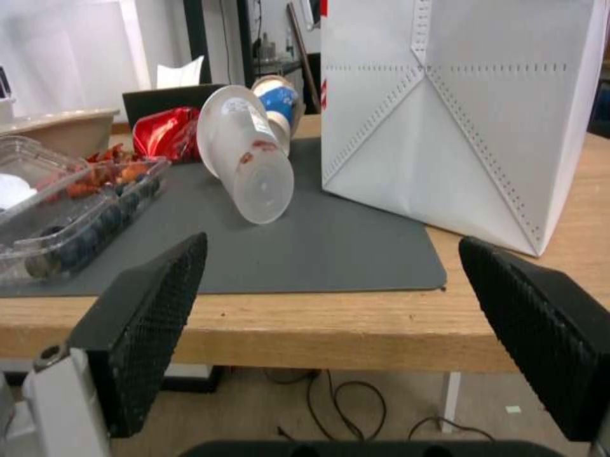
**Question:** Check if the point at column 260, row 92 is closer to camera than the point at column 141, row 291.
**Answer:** No

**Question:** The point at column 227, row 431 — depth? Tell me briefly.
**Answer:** Somewhere near 99.8 cm.

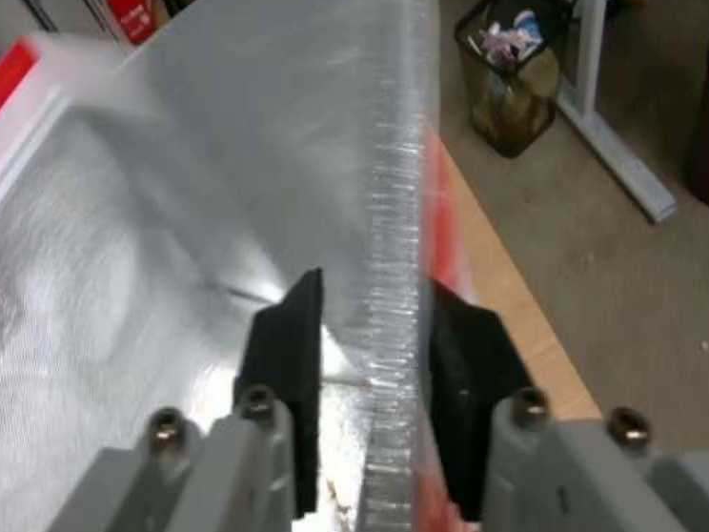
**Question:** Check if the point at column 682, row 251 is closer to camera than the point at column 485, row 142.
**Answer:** Yes

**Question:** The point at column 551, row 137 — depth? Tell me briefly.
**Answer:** Somewhere near 134.4 cm.

